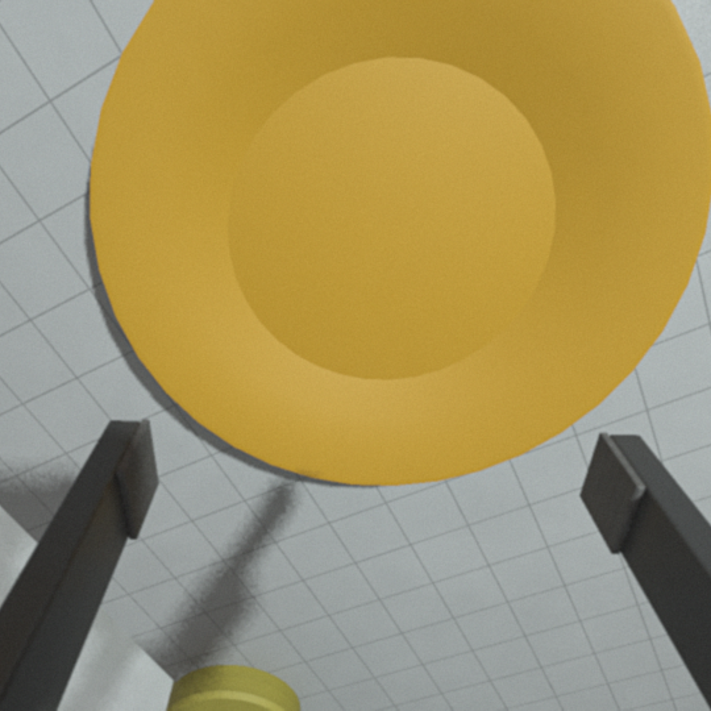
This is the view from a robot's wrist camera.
Input: How far ahead of the fingertips, along the gripper's axis, is the plate seen at 399,219, in millimetres? Tell me briefly.
Output: About 134 mm along the axis.
Input: How far ahead of the fingertips, along the gripper's axis, is the spot at pixel 698,491, in millimetres? Tell me briefly.
Output: About 135 mm along the axis.
Input: How far ahead of the fingertips, along the gripper's axis, is the spot at pixel 161,547, in millimetres? Tell me briefly.
Output: About 136 mm along the axis.
Input: L/R offset to the plate seen at 399,219 from the tips, in millimetres? Tell me briefly.
Output: Should be 19 mm to the right.
